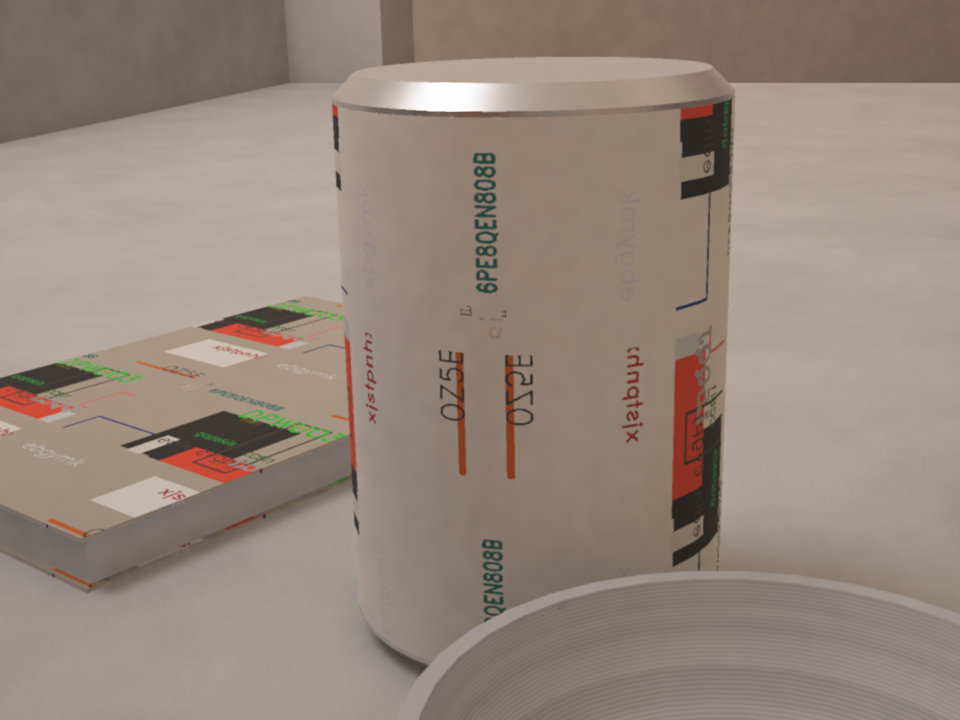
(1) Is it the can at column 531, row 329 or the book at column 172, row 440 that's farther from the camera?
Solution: book
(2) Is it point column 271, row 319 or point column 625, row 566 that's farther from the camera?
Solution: point column 271, row 319
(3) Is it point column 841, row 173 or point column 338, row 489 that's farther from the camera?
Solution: point column 841, row 173
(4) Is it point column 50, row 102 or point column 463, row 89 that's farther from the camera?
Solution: point column 50, row 102
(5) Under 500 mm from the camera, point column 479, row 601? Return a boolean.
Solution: true
